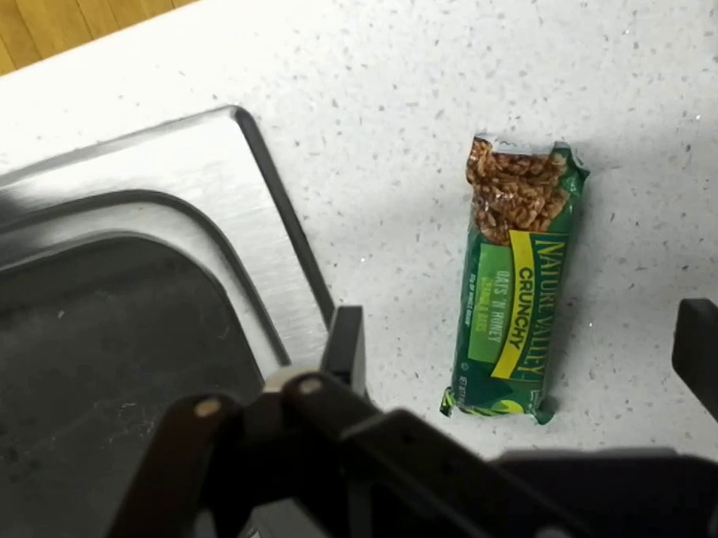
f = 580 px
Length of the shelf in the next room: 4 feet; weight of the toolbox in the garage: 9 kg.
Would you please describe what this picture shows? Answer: A wrapped bar lies on a speckled white countertop beside a metal sink, with dark gripper parts in the foreground and a bit of wood-like surface in the top left corner.
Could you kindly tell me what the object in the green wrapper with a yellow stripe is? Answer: A Nature Valley granola bar
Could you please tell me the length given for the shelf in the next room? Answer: The shelf in the next room is given as 4 feet long.
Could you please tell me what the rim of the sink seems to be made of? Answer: Shiny metal, likely stainless steel
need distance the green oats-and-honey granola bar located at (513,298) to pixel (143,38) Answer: 19.0 centimeters
